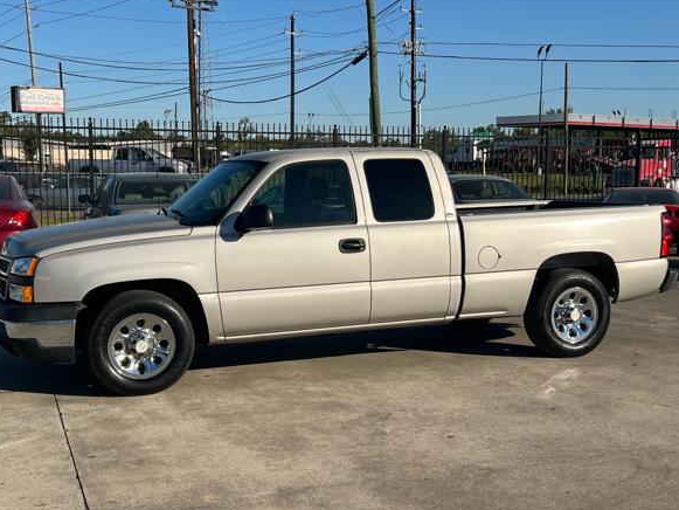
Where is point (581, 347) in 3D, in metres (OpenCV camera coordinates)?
(2.21, 0.85, 7.32)

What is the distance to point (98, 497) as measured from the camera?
4293mm

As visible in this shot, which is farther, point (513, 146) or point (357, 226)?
point (513, 146)

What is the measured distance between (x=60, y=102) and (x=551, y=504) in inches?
1239

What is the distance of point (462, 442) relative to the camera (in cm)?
515

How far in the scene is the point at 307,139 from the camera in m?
19.2

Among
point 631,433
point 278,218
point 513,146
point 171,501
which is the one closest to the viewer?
point 171,501

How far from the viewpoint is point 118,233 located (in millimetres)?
6074

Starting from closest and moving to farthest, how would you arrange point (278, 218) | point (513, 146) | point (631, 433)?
point (631, 433), point (278, 218), point (513, 146)

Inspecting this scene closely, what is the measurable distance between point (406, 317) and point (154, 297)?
2.08m

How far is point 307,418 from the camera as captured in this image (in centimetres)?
563

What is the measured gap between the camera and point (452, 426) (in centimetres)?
547

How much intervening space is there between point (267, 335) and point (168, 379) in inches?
32.7

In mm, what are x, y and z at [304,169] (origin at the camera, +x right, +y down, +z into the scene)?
(-285, -698, 6501)

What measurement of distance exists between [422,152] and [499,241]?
101 cm

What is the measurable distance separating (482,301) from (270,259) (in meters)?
1.95

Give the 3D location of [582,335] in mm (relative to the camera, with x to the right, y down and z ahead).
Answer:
(2230, 735, 7354)

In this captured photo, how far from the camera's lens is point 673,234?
47.7 feet

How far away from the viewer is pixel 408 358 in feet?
23.9

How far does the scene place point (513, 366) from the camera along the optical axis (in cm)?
705

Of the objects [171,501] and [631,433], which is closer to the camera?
[171,501]

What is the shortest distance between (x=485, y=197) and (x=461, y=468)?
920cm

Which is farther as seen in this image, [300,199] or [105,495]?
[300,199]
